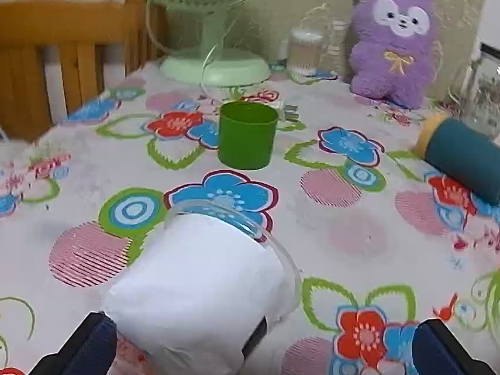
Operator: Turning the image 90 degrees clockwise, in which half would the purple plush @ column 393, row 20 land, top or bottom?
Robot: bottom
Operator: Copying the photo's arrangement of the green cup @ column 237, row 147 and the purple plush @ column 393, row 20 onto a shelf, which side would the purple plush @ column 393, row 20 occupy, left or right?
Robot: right
Operator: With y pointing up, when moving the mouse from the purple plush @ column 393, row 20 to the green cup @ column 237, row 147, is the vertical offset positive or negative?
Robot: negative
Operator: Placing ten identical items end to end, which would make the shorter row: ten of the purple plush @ column 393, row 20 or the green cup @ column 237, row 147?
Robot: the green cup
